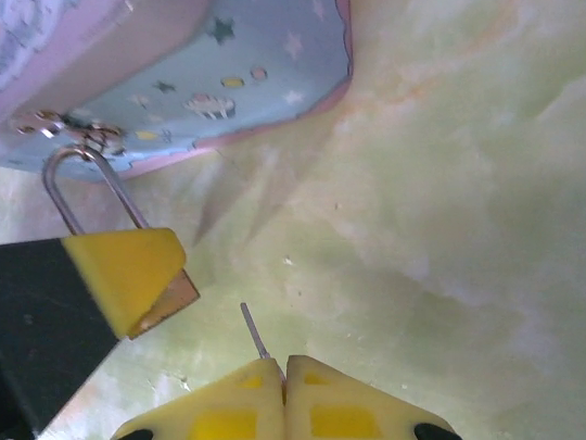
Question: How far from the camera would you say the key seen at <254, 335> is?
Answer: ~15.1 cm

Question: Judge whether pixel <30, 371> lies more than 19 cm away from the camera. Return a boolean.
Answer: false

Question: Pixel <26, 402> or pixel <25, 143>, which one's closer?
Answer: pixel <26, 402>

